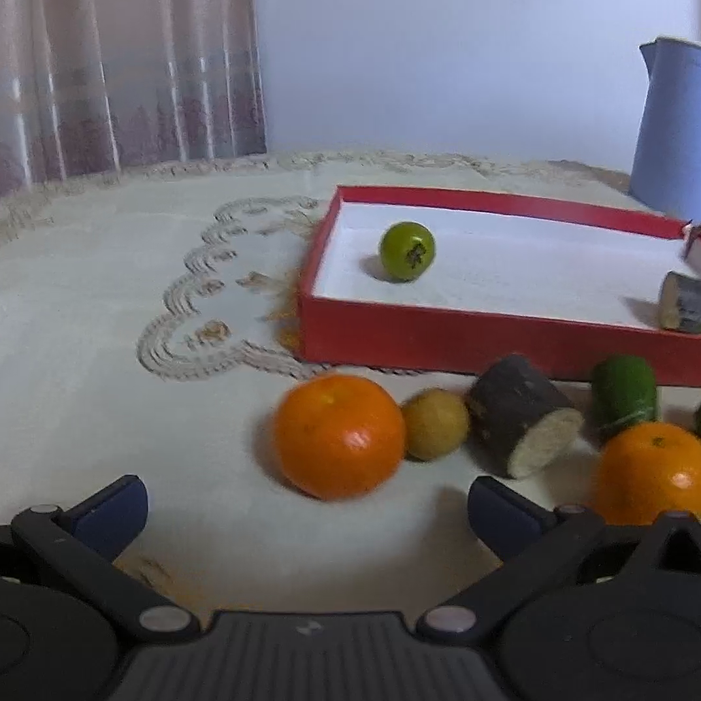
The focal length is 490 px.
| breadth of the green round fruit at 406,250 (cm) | 3.3 |
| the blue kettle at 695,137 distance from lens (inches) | 15.3 |
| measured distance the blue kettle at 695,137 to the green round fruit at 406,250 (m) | 0.460 |
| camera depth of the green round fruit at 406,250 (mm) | 271 |
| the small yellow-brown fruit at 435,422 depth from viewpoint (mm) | 165 |
